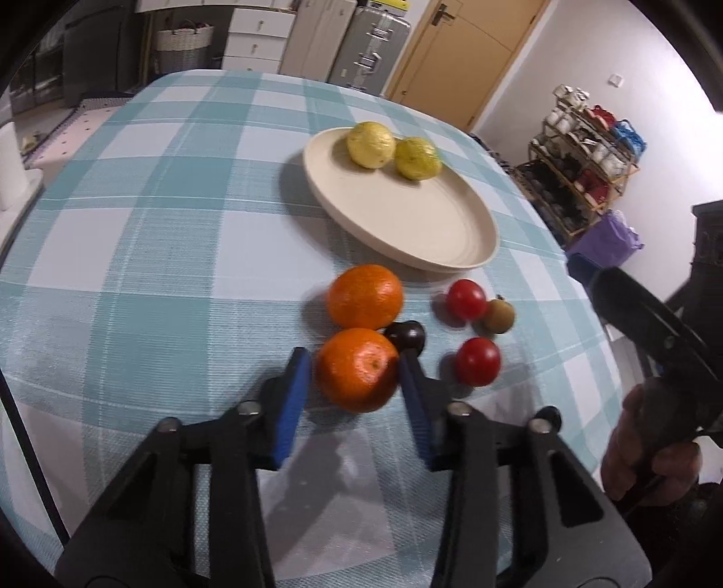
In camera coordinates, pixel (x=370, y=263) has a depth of 22.7 cm.
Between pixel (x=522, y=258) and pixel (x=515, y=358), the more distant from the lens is pixel (x=522, y=258).
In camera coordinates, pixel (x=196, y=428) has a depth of 6.6 cm.
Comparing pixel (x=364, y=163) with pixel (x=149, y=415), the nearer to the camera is pixel (x=149, y=415).
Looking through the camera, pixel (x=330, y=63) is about 151.8 cm away.
